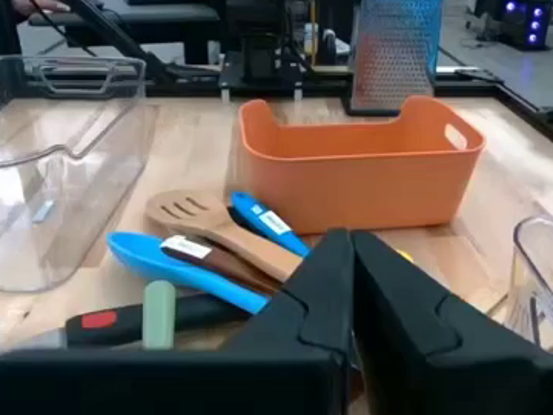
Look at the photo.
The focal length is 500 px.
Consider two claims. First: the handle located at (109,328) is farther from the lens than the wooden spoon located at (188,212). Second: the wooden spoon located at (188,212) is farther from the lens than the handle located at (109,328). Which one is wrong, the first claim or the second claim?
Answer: the first claim
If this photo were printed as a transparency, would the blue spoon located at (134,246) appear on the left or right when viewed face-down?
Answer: right
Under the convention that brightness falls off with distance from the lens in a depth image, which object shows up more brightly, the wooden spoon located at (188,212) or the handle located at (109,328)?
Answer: the handle
